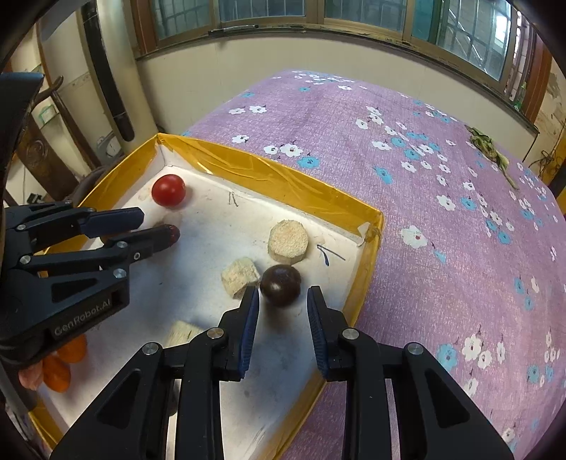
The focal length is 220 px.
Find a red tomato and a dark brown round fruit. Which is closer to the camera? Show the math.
Red tomato: pixel (168, 190), depth ≈ 16.3 cm
Dark brown round fruit: pixel (281, 285), depth ≈ 12.7 cm
Compare the depths: 12.7 < 16.3
Answer: dark brown round fruit
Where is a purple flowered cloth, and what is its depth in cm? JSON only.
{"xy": [442, 230], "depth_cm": 17.0}
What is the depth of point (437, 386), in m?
0.044
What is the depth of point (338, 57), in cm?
76.4
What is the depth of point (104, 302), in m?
0.065
